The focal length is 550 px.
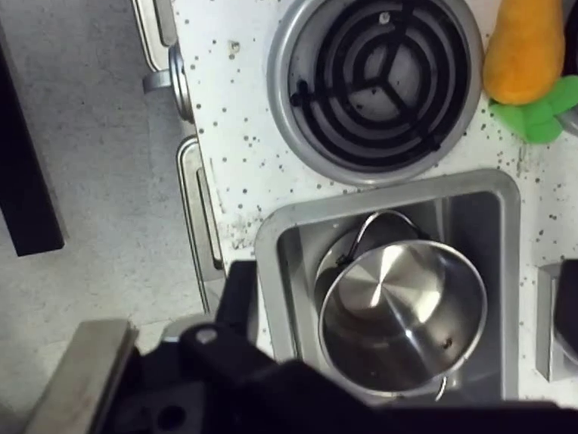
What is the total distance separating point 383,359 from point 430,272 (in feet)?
0.273

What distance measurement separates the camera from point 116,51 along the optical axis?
88.6 centimetres

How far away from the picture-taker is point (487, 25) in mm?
347

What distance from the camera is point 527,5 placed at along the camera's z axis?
319mm

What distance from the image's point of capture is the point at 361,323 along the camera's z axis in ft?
1.437

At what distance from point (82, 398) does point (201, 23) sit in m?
0.275

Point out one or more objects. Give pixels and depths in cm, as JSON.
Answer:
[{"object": "sink", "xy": [510, 272], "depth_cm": 40.7}, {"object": "carrot plush toy", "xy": [527, 30], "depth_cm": 31.8}, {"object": "pot", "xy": [403, 316], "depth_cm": 44.7}]

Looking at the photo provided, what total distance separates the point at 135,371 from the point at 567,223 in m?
0.384

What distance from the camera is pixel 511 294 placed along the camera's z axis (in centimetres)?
41.5

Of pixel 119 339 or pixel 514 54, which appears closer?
pixel 119 339

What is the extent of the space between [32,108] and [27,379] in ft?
1.636

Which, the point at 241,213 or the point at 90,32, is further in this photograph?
the point at 90,32

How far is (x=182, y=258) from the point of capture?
1015 millimetres

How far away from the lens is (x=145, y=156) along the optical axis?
94.5cm

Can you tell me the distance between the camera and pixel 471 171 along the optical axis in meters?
0.377

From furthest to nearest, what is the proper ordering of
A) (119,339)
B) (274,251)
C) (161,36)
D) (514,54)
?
(161,36) → (274,251) → (514,54) → (119,339)

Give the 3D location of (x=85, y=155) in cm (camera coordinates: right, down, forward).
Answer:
(-33.3, -10.0, 93.0)

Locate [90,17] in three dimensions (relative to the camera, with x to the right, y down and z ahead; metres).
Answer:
(-0.301, -0.303, 0.865)
